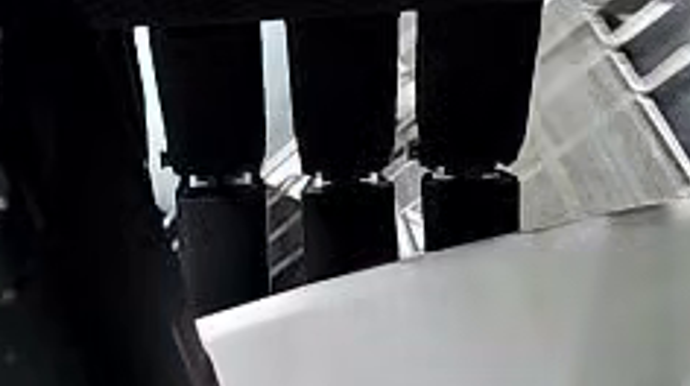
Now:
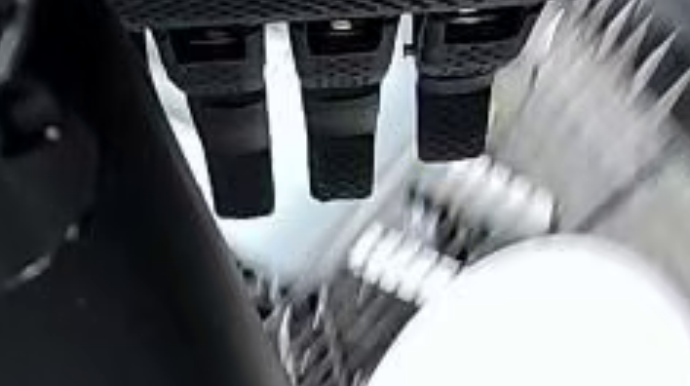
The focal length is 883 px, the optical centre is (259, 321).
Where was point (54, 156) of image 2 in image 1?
on the gripper
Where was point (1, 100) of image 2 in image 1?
on the gripper
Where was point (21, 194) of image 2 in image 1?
on the gripper
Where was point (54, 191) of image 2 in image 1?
on the gripper
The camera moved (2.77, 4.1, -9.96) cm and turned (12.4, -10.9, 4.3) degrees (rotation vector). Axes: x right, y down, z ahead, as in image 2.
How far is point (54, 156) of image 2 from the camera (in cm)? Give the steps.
In image 1: it moves with the camera, so can't triangulate
Depth ≈ 6.0 cm
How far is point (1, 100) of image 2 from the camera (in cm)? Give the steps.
In image 1: it moves with the camera, so can't triangulate
Depth ≈ 5.6 cm
